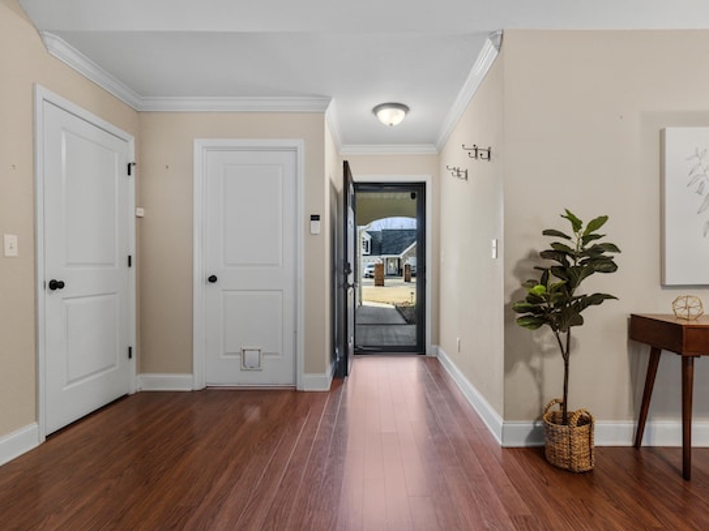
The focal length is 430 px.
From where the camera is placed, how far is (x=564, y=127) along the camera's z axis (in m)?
2.43

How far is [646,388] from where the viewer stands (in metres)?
2.33

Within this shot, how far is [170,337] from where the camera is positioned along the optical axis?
11.7 ft

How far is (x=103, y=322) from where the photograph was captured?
3.15 metres

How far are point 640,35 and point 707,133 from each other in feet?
2.22

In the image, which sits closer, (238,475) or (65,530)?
(65,530)

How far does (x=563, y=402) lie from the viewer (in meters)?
2.26

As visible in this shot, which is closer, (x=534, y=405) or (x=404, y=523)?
(x=404, y=523)

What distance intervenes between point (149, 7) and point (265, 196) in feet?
4.95

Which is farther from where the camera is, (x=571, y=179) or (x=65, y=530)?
(x=571, y=179)

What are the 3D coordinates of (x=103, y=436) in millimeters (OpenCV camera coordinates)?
(-1531, 1046, 2635)

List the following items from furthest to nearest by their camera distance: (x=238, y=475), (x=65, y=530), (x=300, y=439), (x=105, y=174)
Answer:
(x=105, y=174)
(x=300, y=439)
(x=238, y=475)
(x=65, y=530)

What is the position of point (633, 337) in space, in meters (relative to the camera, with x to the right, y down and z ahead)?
(1.58, 0.41, 2.37)

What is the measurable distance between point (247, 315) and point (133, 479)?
1.62m

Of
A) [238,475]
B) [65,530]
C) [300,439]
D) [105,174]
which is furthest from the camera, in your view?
[105,174]

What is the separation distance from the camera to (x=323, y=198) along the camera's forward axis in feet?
11.7

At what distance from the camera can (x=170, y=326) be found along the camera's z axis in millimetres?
3563

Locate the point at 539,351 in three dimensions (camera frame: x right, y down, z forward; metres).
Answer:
(1.07, 0.50, 2.43)

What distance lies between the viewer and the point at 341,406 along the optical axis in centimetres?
316

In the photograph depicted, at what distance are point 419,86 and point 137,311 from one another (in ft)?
9.52

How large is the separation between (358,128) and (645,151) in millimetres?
2587

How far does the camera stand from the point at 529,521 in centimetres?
173

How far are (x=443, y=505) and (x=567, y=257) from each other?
1476 mm
